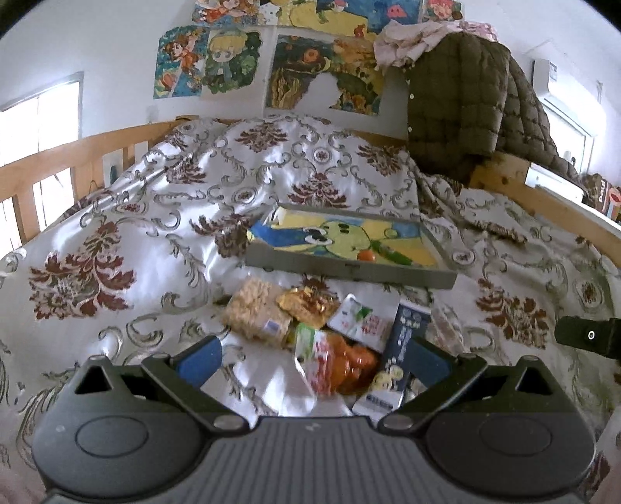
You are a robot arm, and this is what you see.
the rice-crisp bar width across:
7.2cm
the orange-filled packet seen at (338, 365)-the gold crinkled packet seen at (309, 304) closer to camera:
the orange-filled packet
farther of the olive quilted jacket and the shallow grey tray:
the olive quilted jacket
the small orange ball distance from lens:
46.4cm
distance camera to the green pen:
51.6cm
